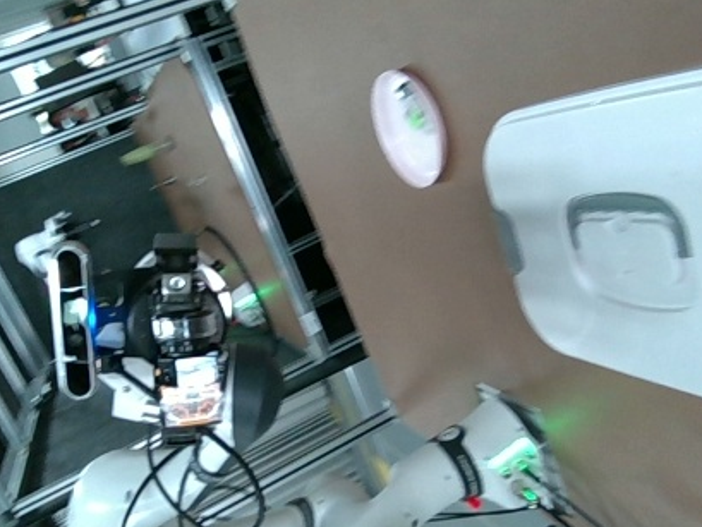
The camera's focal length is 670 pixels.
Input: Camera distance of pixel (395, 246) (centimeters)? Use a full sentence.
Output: Measured from the camera, pixel (395, 246) is 132cm away.
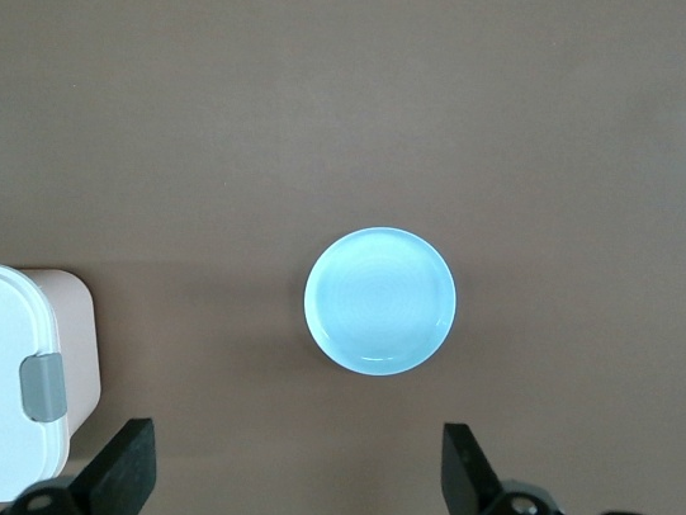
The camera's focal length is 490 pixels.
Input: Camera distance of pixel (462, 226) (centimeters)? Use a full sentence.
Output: Measured from the camera, pixel (462, 226) is 61cm away.
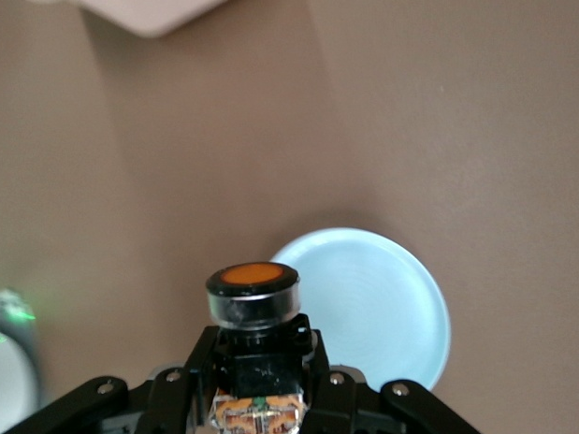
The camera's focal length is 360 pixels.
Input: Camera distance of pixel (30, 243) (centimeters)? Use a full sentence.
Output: Measured from the camera, pixel (30, 243) is 48cm away.
